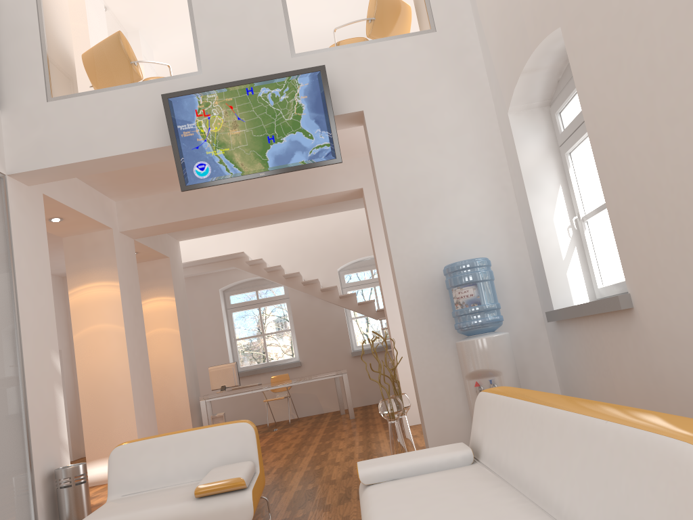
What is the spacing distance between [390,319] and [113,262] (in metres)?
3.47

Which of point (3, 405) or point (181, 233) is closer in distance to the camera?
point (3, 405)

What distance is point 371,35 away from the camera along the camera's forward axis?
535cm

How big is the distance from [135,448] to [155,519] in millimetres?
766

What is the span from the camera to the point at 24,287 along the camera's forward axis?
517 cm

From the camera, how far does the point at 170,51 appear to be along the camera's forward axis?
537 cm

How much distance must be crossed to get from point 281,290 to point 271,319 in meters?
0.69

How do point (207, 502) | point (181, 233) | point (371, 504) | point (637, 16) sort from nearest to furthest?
point (371, 504) → point (637, 16) → point (207, 502) → point (181, 233)

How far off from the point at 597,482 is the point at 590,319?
2599 millimetres

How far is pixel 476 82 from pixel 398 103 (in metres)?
0.70

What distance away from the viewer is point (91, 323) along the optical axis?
7254 mm

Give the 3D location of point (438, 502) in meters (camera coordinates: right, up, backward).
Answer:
(0.33, -0.87, -2.16)

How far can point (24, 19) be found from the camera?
544 cm

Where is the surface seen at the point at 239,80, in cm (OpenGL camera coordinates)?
(-89, 150, -500)

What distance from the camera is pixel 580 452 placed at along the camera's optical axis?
1652 mm

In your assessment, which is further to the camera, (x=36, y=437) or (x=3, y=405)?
(x=36, y=437)

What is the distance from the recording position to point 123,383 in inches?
281

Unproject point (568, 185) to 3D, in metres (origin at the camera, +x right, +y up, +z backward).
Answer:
(1.76, 0.59, -4.76)

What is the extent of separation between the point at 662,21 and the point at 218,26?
391cm

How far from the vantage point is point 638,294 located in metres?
3.21

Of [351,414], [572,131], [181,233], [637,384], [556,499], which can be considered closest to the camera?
[556,499]

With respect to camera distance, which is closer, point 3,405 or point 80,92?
point 3,405

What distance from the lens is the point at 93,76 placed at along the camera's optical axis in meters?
5.36
